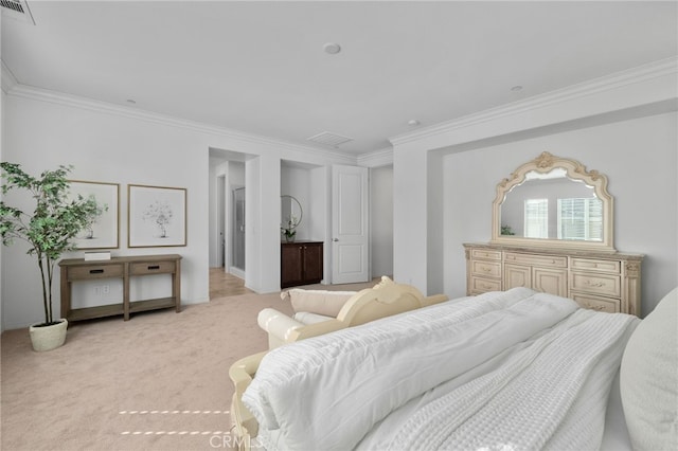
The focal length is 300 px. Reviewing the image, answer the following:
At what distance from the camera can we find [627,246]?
3234 mm

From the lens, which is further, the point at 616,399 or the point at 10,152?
the point at 10,152

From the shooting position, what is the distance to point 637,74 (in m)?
2.77

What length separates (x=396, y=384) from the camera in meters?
0.88

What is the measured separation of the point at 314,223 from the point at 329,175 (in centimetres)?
110

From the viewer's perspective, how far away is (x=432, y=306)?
1705mm

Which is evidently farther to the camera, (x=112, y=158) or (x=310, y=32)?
(x=112, y=158)

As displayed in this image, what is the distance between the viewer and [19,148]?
3230 mm

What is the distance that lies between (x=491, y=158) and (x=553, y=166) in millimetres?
808

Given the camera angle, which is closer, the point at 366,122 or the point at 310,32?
the point at 310,32

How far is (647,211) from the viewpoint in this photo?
10.2 ft

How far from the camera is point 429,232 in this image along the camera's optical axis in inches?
182

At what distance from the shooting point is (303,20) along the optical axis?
7.00 feet

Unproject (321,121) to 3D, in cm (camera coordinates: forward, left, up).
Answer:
(423, 25, 148)

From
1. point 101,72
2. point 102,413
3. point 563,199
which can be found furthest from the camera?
point 563,199

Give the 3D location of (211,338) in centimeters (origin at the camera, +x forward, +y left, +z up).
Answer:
(307, 132, -117)

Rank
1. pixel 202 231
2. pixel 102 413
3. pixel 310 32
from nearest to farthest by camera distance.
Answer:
pixel 102 413
pixel 310 32
pixel 202 231

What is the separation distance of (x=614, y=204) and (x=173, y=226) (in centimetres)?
544

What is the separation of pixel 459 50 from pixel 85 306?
488 centimetres

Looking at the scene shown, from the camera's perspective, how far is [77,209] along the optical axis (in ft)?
10.1

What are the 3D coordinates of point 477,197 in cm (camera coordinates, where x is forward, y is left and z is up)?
(445, -207, 42)

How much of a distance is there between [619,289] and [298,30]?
3.84 metres

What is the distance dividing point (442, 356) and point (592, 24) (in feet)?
8.84
